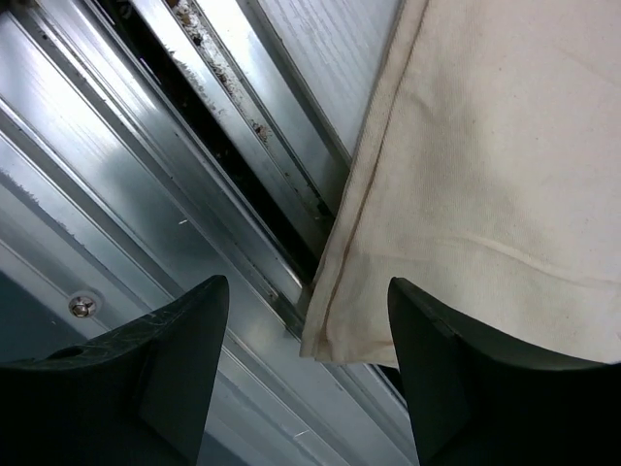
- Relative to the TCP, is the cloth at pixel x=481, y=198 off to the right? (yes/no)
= Yes.
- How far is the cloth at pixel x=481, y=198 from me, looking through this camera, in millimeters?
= 168
